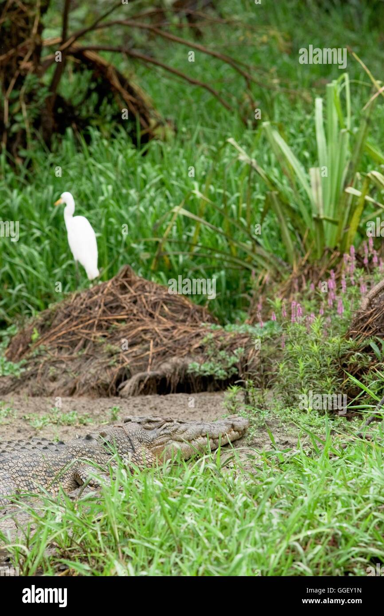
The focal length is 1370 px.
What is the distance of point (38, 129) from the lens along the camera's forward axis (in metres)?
15.9

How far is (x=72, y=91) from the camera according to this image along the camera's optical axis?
677 inches

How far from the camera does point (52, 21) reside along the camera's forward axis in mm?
20016

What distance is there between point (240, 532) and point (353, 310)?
344 centimetres

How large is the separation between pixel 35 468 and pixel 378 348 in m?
2.09

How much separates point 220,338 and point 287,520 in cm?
498

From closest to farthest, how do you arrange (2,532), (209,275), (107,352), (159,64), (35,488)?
1. (2,532)
2. (35,488)
3. (107,352)
4. (209,275)
5. (159,64)

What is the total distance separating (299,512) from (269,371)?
4.07 m

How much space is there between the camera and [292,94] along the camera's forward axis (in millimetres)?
16453

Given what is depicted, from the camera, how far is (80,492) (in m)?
6.01

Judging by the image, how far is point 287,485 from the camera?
5.04 metres

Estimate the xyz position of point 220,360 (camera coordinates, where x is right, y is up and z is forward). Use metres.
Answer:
(0.19, -0.35, 9.22)

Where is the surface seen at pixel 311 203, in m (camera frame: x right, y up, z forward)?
(0.97, 0.85, 11.16)

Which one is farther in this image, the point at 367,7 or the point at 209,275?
the point at 367,7

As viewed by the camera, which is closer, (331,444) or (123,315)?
(331,444)

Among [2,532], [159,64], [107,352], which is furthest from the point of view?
[159,64]

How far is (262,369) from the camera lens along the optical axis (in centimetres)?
827

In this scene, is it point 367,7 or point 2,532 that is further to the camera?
point 367,7

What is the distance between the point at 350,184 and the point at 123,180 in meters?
3.98

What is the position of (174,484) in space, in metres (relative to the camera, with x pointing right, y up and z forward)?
(-0.07, -0.69, 5.34)

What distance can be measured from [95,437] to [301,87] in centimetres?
1095

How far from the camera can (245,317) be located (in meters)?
10.7

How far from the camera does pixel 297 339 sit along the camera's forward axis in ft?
25.7
